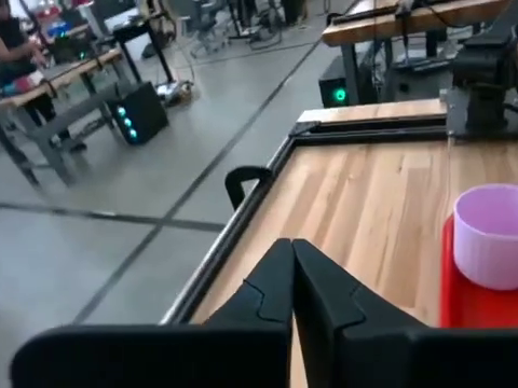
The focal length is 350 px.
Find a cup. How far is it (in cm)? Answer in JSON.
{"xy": [504, 215], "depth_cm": 38.1}
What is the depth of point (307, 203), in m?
0.61
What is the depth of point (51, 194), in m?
3.03
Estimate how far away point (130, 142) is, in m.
3.44
